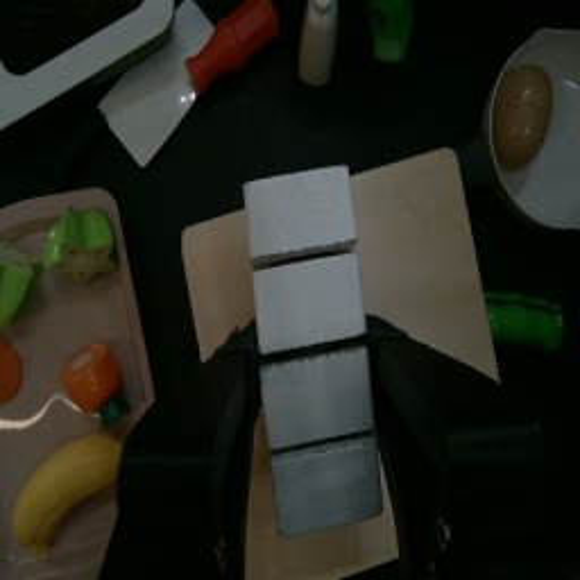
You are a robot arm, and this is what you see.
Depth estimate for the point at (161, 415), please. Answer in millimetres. That's 81 millimetres.
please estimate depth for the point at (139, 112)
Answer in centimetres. 29.0 centimetres or so.
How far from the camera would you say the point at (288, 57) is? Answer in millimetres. Maybe 309 millimetres.
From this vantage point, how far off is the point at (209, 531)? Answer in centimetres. Its depth is about 7.0 centimetres.
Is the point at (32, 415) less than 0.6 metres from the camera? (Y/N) Y
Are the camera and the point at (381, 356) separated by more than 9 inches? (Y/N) N
